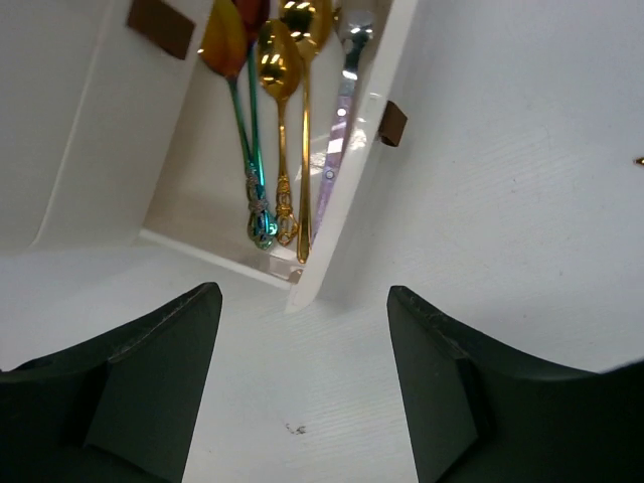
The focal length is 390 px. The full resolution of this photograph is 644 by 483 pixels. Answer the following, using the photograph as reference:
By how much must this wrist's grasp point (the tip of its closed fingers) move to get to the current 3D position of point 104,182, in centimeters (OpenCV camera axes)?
(-11.0, -5.2, 6.1)

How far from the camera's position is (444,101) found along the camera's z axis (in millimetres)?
291

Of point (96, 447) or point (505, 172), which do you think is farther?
point (505, 172)

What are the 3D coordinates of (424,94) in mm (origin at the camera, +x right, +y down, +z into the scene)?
(80, -115, 294)

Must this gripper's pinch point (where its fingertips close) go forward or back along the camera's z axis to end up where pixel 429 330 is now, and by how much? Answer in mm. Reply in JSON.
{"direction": "back", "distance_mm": 53}

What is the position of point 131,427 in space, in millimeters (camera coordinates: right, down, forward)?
(-39, 37, 81)

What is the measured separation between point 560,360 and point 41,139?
1.120ft

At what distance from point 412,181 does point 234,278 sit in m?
0.162

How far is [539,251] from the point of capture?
282mm

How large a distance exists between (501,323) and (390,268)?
3.55 inches

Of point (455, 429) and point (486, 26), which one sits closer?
point (455, 429)

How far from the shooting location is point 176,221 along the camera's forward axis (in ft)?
1.063

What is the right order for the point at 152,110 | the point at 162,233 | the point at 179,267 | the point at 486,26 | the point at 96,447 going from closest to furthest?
the point at 96,447 < the point at 152,110 < the point at 162,233 < the point at 486,26 < the point at 179,267

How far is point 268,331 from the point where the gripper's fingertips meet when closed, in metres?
0.185

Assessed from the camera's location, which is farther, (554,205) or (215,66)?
(215,66)

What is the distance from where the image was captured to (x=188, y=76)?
24.1 centimetres

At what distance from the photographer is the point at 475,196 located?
28.9 centimetres

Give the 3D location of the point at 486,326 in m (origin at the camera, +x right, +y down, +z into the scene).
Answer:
(0.125, 0.058, 0.290)

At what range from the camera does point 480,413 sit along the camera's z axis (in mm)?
66

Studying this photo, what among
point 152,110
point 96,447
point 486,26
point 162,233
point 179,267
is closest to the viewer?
point 96,447

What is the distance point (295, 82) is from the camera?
0.985 ft

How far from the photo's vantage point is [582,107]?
27.3 centimetres

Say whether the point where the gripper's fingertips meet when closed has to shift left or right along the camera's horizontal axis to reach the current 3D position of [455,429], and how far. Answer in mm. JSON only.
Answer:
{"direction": "right", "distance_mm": 33}

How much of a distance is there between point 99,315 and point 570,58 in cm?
43.2

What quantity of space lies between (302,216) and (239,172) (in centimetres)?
6.4

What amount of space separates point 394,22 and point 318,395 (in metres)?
0.269

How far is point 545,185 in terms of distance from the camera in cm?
27.9
